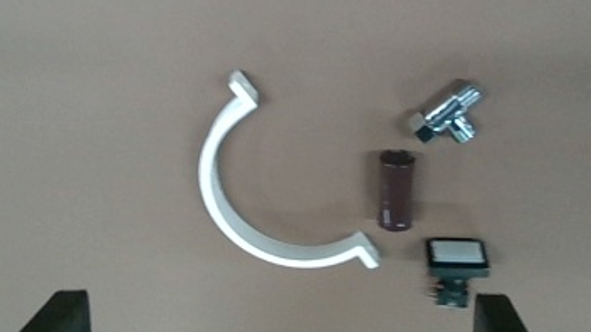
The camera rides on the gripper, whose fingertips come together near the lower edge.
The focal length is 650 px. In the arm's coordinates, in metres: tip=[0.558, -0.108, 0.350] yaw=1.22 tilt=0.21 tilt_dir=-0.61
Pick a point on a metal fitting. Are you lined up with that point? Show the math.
Metal fitting: at (445, 118)
Spot straight below the gripper: (332, 33)
Error right in the image ≈ 0.088 m
Error up in the image ≈ -0.065 m
Image right, in the arm's axes = (cos(yaw), sin(yaw)) = (cos(1.22), sin(1.22)) = (0.344, 0.939)
Image up, in the arm's axes = (-sin(yaw), cos(yaw)) = (-0.939, 0.344)
Move = error right · image right + error up · image up = 0.088 · (0.344, 0.939) + (-0.065) · (-0.939, 0.344) = (0.091, 0.060) m
Goal = tip + move = (0.558, -0.108) + (0.091, 0.060) = (0.649, -0.048) m
Distance to move = √(0.091² + 0.060²) = 0.109 m
Lined up (within 0.02 m)? 0.109 ≥ 0.02, so no
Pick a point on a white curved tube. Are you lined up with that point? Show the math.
White curved tube: at (286, 254)
Spot straight below the gripper: (332, 33)
Error right in the image ≈ -0.042 m
Error up in the image ≈ -0.190 m
Image right, in the arm's axes = (cos(yaw), sin(yaw)) = (cos(1.22), sin(1.22)) = (0.344, 0.939)
Image up, in the arm's axes = (-sin(yaw), cos(yaw)) = (-0.939, 0.344)
Move = error right · image right + error up · image up = -0.042 · (0.344, 0.939) + (-0.190) · (-0.939, 0.344) = (0.164, -0.105) m
Goal = tip + move = (0.558, -0.108) + (0.164, -0.105) = (0.722, -0.213) m
Distance to move = √(0.164² + (-0.105)²) = 0.195 m
Lined up (within 0.02 m)? 0.195 ≥ 0.02, so no
